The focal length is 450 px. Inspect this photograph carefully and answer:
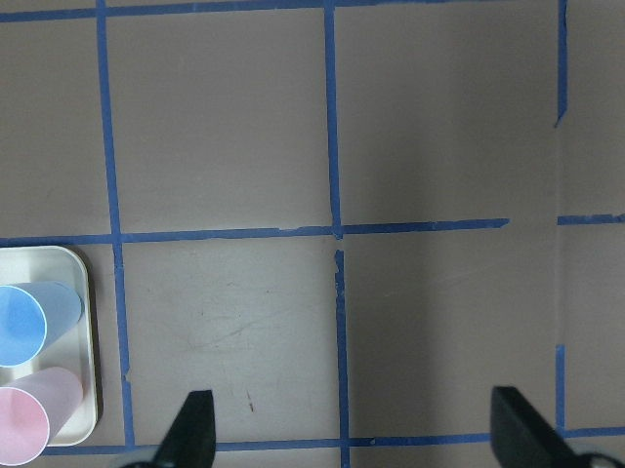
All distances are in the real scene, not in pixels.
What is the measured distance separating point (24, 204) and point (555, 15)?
60.0 cm

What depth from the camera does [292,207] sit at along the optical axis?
490mm

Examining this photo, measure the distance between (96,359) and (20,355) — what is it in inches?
3.21

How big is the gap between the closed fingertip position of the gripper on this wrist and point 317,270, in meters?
0.34

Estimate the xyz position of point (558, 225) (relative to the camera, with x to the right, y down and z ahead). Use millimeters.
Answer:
(263, -11, 490)

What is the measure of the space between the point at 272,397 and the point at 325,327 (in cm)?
9.9

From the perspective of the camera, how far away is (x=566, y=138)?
0.48 meters

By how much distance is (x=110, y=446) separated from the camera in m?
0.51

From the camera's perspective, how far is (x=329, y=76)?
1.571 ft

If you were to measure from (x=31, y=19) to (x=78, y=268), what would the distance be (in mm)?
269

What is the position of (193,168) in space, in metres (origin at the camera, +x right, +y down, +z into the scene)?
(-0.130, -0.073, 0.487)

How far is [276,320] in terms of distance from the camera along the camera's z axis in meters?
0.50

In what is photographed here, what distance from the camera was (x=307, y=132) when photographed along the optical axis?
483 millimetres

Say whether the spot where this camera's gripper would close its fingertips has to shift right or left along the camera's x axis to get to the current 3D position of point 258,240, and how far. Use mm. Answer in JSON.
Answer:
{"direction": "left", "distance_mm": 74}

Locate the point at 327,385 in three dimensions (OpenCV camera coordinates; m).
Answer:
(0.014, 0.167, 0.505)

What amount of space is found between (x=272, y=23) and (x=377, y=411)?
1.432 feet

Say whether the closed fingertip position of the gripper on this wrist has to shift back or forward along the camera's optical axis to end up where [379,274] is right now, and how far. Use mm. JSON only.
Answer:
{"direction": "forward", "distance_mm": 335}

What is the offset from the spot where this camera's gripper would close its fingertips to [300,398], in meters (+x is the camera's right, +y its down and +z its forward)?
(-0.029, 0.124, 0.346)

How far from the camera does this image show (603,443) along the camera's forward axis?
0.51m

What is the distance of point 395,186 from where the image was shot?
1.599 feet

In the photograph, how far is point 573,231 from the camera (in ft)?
1.61

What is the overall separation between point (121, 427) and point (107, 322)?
122 millimetres
